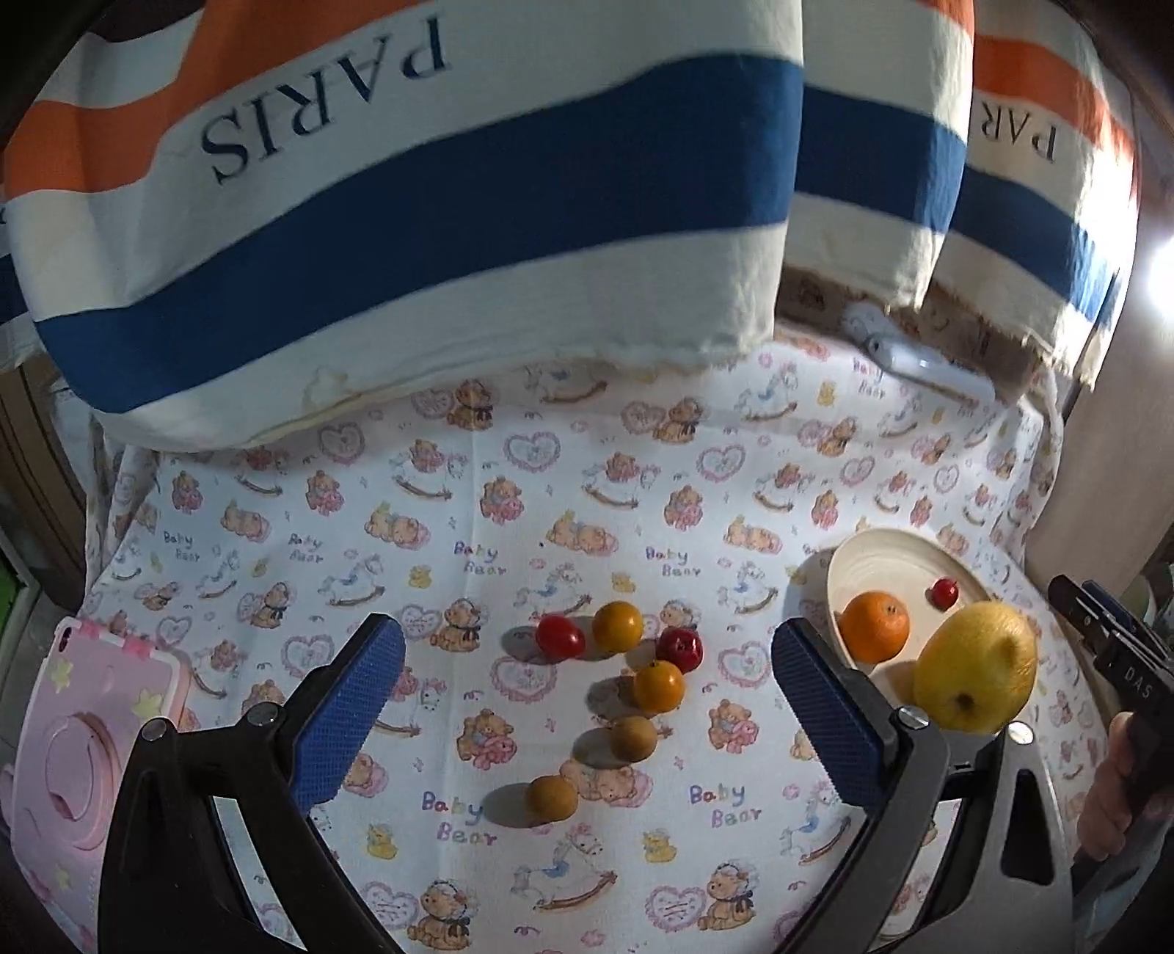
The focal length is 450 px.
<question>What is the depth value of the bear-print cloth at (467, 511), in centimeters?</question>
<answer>About 30.4 cm.</answer>
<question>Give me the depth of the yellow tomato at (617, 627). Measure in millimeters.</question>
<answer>About 235 mm.</answer>
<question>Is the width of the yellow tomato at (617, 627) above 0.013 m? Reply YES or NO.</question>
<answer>YES.</answer>
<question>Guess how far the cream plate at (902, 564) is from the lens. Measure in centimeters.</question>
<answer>About 30.7 cm.</answer>
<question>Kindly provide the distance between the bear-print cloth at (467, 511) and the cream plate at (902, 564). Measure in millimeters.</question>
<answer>About 352 mm.</answer>
